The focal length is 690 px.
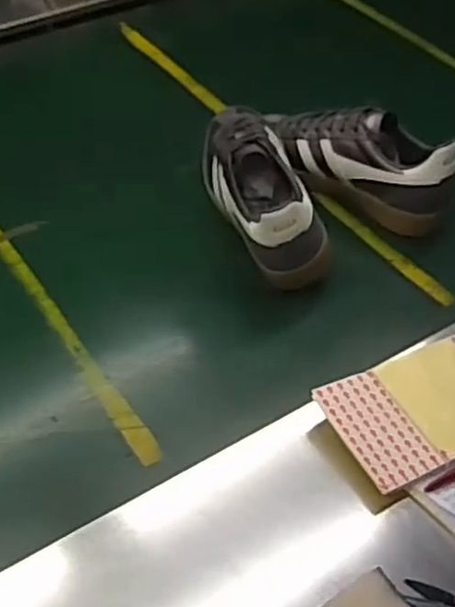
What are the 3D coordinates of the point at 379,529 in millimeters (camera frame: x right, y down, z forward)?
(240, 355, 1029)

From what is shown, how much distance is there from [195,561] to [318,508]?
226mm

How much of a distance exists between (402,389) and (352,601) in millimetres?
190

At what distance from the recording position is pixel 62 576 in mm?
1044

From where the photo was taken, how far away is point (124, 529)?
3.588ft

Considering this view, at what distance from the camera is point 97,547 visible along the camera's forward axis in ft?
3.53

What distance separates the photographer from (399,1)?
1474 millimetres

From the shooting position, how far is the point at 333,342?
3.572 ft

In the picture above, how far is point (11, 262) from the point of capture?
0.74 meters

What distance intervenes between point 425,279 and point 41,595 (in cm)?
75.8

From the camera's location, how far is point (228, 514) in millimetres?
1110

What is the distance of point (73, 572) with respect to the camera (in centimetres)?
105.2

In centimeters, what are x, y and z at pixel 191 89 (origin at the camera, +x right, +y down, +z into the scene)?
(-4.7, -27.1, 98.3)

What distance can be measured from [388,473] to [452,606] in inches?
4.24

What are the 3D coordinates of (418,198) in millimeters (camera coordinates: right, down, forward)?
(202, -103, 761)

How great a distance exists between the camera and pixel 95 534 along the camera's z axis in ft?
3.54
